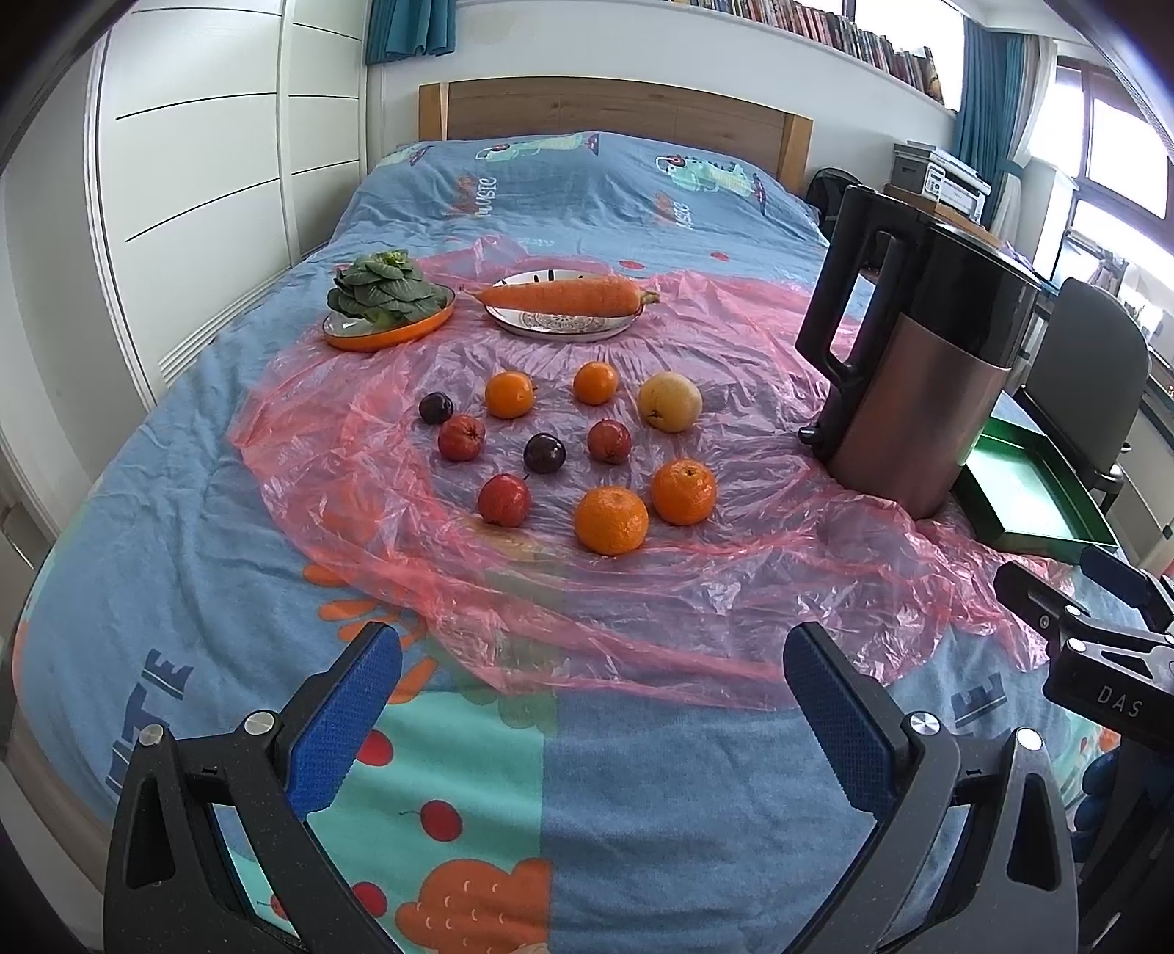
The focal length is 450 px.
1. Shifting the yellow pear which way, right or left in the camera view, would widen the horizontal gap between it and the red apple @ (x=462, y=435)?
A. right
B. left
A. right
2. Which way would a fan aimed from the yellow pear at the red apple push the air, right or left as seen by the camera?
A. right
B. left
B. left
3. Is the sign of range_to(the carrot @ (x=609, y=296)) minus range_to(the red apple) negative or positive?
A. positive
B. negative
A. positive
